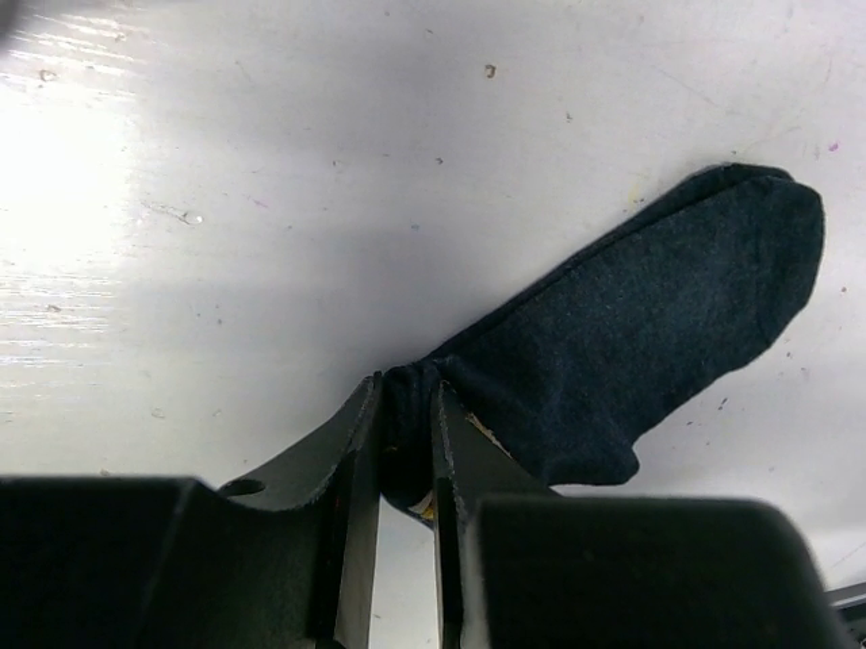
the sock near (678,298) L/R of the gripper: Right.
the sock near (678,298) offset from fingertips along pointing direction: 35mm.
